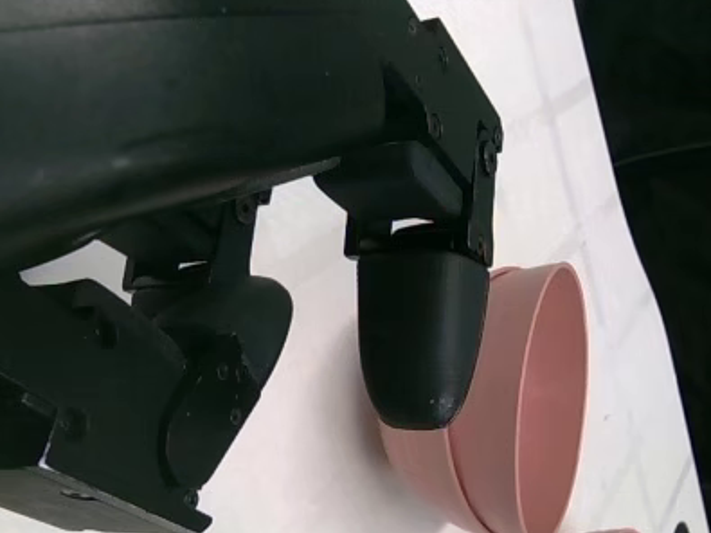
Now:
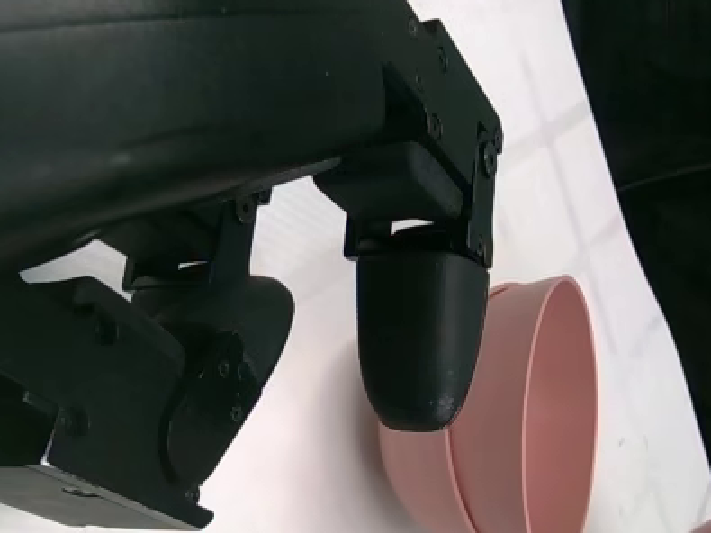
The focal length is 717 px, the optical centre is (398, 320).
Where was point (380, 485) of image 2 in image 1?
[376, 456]
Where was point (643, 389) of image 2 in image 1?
[630, 365]
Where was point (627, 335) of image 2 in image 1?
[617, 313]
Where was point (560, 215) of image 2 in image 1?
[558, 193]
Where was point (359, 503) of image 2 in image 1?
[356, 473]
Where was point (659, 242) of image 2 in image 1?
[652, 218]
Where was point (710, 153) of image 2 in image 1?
[707, 132]
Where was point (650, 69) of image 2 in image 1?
[653, 44]
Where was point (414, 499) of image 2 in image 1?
[410, 472]
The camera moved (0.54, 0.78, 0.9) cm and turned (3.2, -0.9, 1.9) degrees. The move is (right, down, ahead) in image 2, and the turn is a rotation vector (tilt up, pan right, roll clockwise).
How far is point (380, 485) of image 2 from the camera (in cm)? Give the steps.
Match in image 1: (376, 456)
Lens distortion: small
Without the rotation = (376, 456) rotated by (-3.2, 0.9, -1.9) degrees = (392, 498)
Parallax in y = 498 - 485 = 13 px
Pixels from centre = 498 - 320 = 178 px
Depth = (focal length * move down - pixels from centre * move ahead) / parallax = (717 * 0.78 - 178 * 0.9) / 13 = (559.26 - 160.2) / 13 = 399.06 / 13 = 30.7 cm
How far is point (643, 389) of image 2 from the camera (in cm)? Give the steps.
Match in image 1: (630, 365)
Lens distortion: small
Without the rotation = (630, 365) rotated by (-3.2, 0.9, -1.9) degrees = (646, 398)
Parallax in y = 398 - 389 = 9 px, too small to triangulate
Estimated depth ~ 55.7 cm
